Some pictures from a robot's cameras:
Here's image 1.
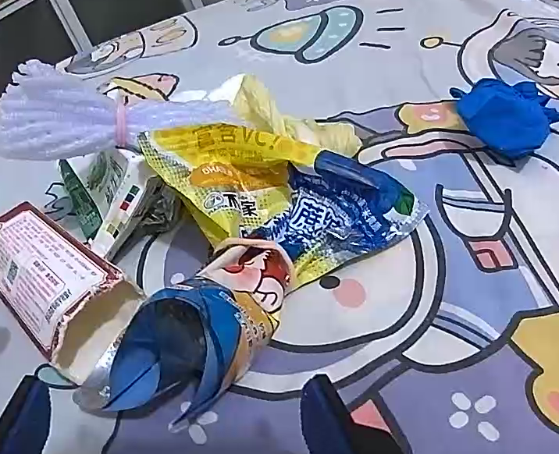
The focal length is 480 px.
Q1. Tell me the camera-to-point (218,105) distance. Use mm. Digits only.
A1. 297

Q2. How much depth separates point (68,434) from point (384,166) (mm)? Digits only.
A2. 101

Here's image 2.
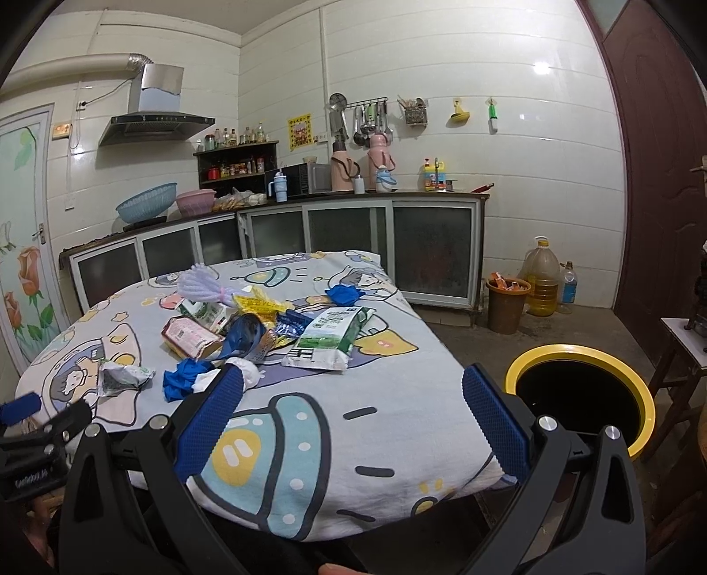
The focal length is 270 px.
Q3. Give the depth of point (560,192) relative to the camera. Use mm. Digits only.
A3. 1386

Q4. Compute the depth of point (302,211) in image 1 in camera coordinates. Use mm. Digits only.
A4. 237

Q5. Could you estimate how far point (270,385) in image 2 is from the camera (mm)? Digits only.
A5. 282

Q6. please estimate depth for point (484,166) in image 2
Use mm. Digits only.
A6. 1594

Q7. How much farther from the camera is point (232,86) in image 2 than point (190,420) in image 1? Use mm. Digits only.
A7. 2000

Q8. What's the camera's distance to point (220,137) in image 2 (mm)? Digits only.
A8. 2182

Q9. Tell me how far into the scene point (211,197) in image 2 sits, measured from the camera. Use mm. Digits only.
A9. 1898

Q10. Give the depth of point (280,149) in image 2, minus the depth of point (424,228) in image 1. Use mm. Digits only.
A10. 2040

